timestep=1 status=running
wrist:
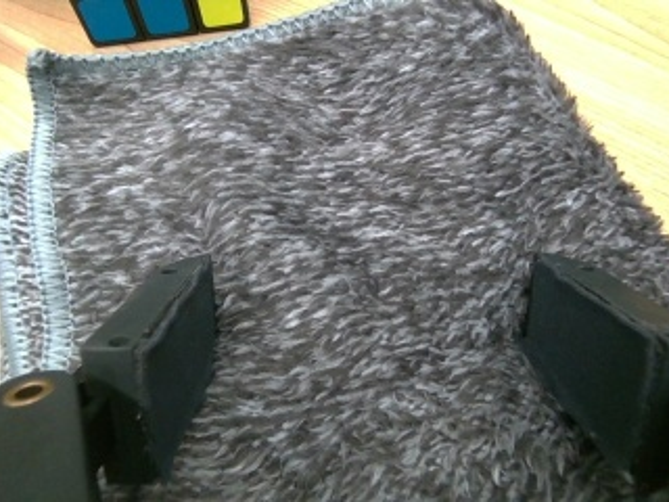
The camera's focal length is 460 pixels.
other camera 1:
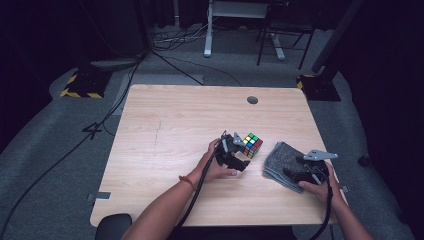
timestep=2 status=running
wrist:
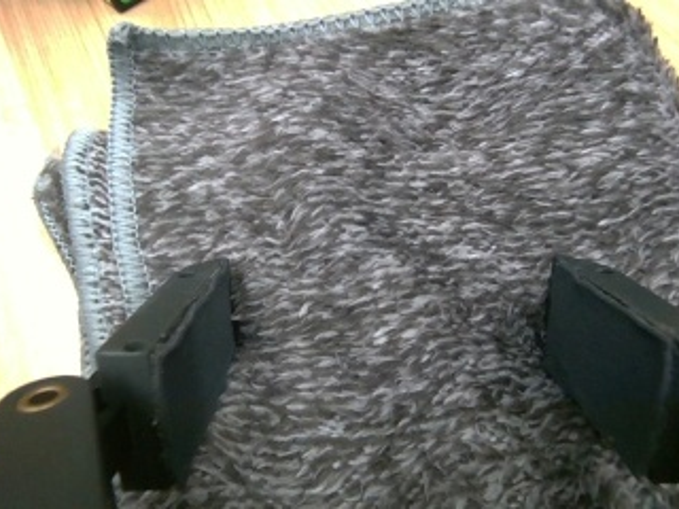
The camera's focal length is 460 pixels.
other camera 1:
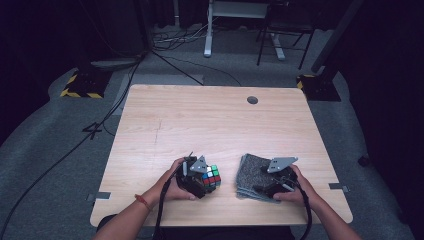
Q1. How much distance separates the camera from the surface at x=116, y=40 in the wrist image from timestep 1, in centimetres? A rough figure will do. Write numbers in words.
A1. Sixteen centimetres.

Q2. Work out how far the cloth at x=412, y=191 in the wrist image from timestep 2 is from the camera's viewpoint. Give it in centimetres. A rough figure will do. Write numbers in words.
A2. Ten centimetres.

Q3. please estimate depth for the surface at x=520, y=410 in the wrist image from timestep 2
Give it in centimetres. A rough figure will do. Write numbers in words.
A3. Eight centimetres.

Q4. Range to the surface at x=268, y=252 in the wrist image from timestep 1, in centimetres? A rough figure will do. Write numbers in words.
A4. Ten centimetres.

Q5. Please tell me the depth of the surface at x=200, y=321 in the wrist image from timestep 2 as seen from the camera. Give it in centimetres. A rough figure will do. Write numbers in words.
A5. Seven centimetres.

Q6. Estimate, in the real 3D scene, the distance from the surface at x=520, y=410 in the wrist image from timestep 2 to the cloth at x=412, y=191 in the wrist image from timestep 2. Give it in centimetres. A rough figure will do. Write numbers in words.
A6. Five centimetres.

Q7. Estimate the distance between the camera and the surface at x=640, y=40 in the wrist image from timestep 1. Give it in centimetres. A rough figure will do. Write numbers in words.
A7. Seventeen centimetres.

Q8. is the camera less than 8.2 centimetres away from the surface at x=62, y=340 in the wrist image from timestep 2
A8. No.

